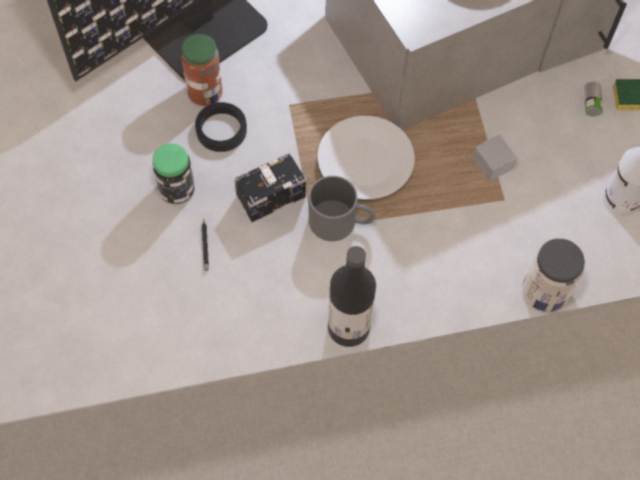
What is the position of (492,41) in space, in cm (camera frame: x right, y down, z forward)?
(31.7, -36.4, 195.6)

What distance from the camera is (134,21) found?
6.529 ft

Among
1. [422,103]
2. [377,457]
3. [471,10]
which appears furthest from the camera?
[377,457]

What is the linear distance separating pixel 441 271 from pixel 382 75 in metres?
0.39

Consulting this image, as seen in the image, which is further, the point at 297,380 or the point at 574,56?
the point at 297,380

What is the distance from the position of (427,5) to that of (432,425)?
3.656ft

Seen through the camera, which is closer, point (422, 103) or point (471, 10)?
point (471, 10)

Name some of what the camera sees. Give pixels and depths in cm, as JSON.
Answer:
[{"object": "pencil", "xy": [205, 246], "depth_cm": 195.7}]

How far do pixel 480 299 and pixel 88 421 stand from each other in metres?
1.12

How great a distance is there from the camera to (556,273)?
179.8 cm

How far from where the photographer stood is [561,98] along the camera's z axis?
2.12m

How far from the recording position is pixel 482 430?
101.74 inches

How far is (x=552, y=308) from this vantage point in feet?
6.22

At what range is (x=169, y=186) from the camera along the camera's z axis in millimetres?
1938

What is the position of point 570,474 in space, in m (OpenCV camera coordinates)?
(0.597, 0.559, 2.540)

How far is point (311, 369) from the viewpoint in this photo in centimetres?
264.7

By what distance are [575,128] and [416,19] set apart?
0.43 meters

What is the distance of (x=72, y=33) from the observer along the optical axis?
1890 mm
